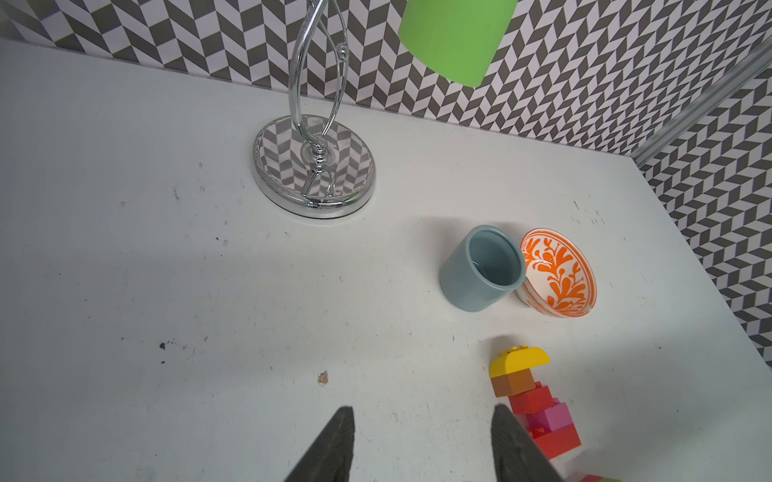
the orange-patterned bowl at <559, 290> side relative to gripper (left/right): right
the orange-patterned bowl at <559, 290> distance along gripper axis: 25.6 cm
viewer distance to the blue-grey cup at <473, 270>: 27.6 cm
